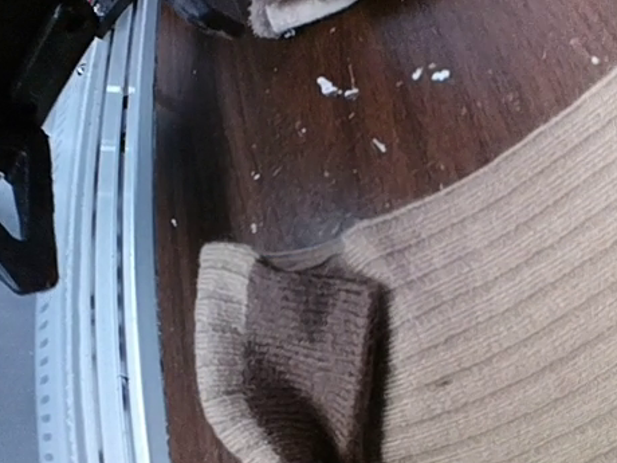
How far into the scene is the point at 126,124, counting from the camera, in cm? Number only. 21.7
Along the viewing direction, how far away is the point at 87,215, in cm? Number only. 22.7
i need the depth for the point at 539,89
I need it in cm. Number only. 8.8
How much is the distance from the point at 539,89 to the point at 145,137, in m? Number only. 0.171
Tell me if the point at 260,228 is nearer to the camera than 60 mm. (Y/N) N
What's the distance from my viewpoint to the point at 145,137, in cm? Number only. 20.2
